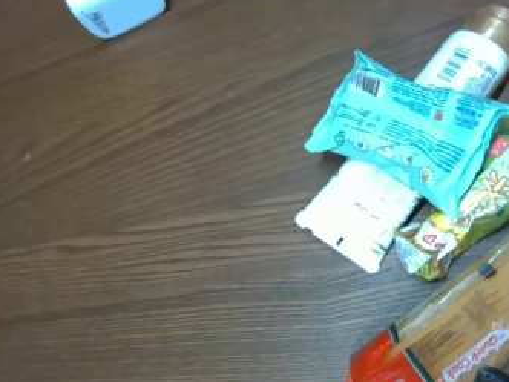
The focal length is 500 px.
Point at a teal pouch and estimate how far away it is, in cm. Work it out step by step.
Position in the image: (410, 128)
Edges: (336, 93), (483, 162)
Apparent span = sqrt((483 - 336)^2 + (162 - 93)^2) = 162 px
Physical span: about 11.8 cm
Distance = focal length * physical span / apparent span = 500 * 11.8 / 162 = 36.4 cm
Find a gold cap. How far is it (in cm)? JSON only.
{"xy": [495, 20], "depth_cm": 34.9}
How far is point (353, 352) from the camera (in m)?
0.40
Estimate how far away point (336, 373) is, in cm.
39.8
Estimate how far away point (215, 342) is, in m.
0.44
